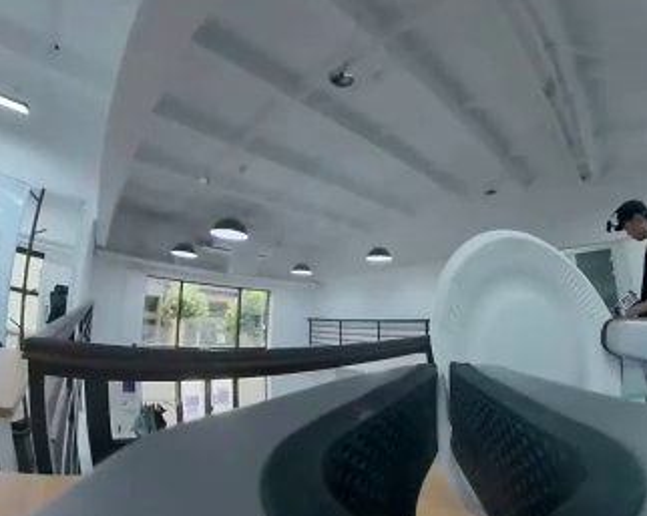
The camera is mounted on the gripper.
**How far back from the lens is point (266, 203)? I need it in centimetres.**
Approximately 647.9 cm.

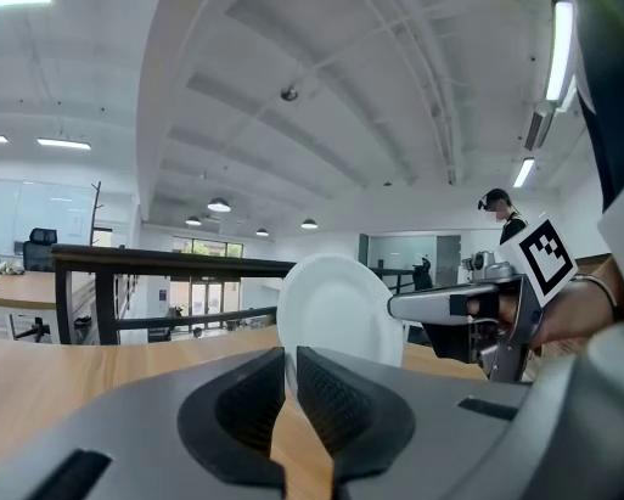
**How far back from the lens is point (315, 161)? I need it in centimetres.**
Approximately 466.3 cm.

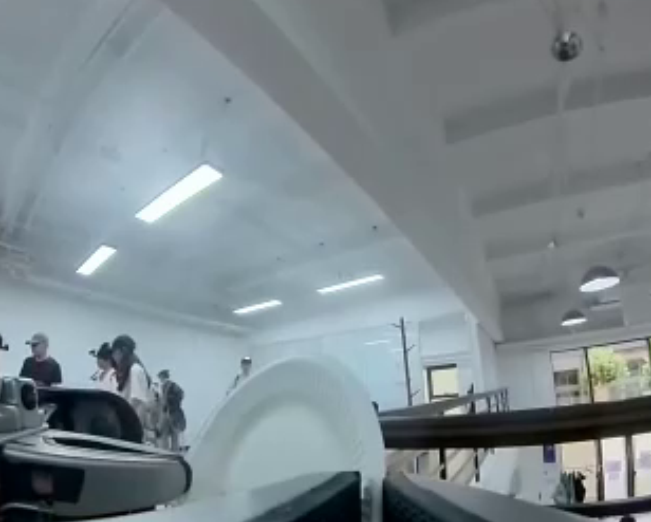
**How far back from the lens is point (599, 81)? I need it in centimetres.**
Approximately 235.0 cm.

